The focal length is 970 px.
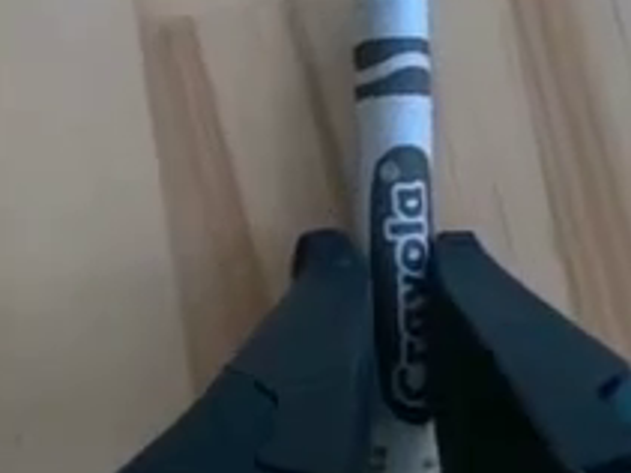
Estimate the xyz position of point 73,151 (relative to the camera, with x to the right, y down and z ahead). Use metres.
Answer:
(-0.026, -0.009, 0.102)

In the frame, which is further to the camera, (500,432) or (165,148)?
(165,148)

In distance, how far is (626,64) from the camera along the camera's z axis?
101 millimetres

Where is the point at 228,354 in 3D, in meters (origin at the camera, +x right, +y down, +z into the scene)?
(-0.009, 0.012, 0.103)

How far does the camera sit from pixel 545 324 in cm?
8.5

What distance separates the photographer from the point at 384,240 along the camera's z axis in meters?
0.095

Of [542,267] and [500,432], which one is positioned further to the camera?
[542,267]

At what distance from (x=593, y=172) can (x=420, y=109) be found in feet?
0.068

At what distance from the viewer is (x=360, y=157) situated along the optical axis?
9.6 cm

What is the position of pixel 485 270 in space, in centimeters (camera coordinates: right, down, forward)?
(1.7, 0.3, 9.8)

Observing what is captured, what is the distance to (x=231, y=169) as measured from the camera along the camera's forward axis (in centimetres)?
10.2

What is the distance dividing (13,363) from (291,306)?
1.29 inches

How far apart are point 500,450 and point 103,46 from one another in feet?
0.189

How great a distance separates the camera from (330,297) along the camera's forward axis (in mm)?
90

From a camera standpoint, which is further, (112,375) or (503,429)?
(112,375)

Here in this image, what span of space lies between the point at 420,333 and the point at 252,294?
0.018m

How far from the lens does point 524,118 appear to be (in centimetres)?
10.1

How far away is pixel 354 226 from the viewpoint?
9.8 centimetres

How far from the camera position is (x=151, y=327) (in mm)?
103

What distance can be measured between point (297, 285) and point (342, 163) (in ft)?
0.047
